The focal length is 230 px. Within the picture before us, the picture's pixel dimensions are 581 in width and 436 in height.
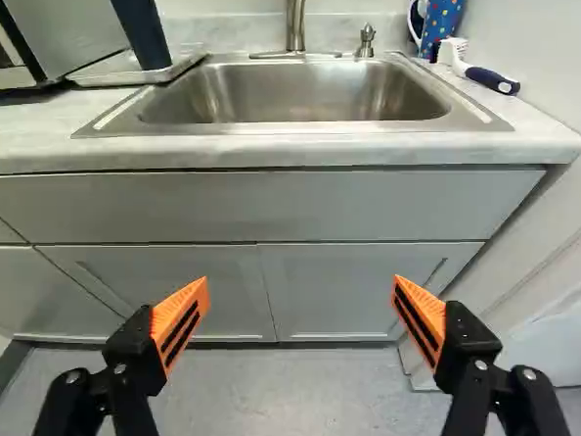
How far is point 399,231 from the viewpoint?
0.432 meters

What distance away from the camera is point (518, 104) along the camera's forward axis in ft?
1.271

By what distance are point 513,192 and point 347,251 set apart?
0.288 metres

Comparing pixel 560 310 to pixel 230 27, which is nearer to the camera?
pixel 560 310

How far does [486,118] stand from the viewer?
34.5cm

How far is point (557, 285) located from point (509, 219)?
12.9 cm

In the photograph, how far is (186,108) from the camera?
54.0 centimetres

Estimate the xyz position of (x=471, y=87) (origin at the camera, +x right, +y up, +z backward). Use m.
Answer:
(0.354, 0.254, -0.452)

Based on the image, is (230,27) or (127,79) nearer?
(127,79)

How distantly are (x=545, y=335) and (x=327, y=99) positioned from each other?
76.1 centimetres

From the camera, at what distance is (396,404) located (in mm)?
786

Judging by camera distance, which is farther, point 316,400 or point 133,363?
point 316,400

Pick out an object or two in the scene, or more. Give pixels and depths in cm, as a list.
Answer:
- white-headed brush (486, 77): 44.7 cm
- blue dotted mug (440, 21): 56.1 cm
- steel sink (299, 92): 71.2 cm

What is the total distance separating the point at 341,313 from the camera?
2.276ft

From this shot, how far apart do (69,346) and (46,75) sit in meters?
1.057

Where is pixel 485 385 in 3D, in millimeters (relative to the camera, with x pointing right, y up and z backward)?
(81, -70, -89)

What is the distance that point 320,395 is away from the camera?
2.683ft

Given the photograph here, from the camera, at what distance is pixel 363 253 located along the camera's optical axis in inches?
18.83
